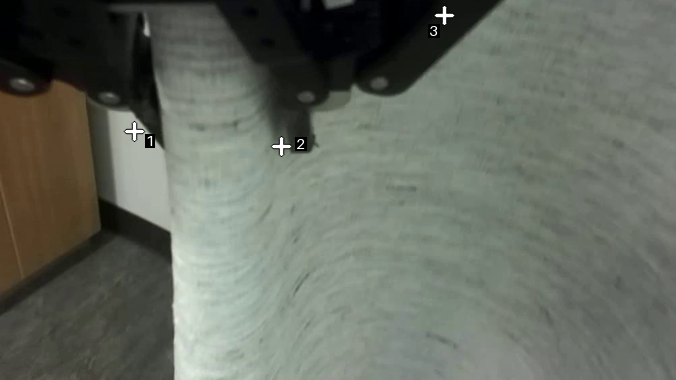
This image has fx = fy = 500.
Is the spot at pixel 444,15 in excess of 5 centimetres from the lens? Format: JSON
{"value": true}
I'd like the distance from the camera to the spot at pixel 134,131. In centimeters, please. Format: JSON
{"value_cm": 183.6}
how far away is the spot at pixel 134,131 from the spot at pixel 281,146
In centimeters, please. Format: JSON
{"value_cm": 184.0}
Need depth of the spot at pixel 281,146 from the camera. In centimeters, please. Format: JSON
{"value_cm": 16.4}
